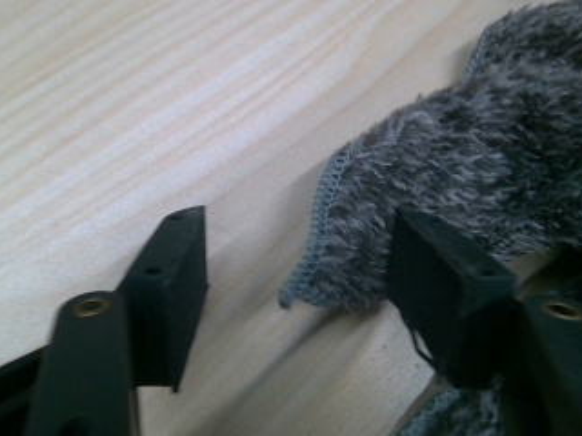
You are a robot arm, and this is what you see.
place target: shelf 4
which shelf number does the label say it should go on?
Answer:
it should go on shelf 4.
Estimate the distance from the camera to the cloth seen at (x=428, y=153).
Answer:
10.0 cm
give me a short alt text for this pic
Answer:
fuzzy grey cloth on a pale wood surface
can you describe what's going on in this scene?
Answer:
a fluffy dark grey cloth with a stitched blue-grey edge is lying crumpled on a light wood-grain surface. two black gripper fingers reach in from the bottom, with a corner of the cloth near the right one.
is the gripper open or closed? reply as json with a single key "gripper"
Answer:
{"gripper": "open"}
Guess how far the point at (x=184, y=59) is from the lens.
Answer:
13.7 cm
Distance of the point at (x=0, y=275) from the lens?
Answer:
10.5 cm
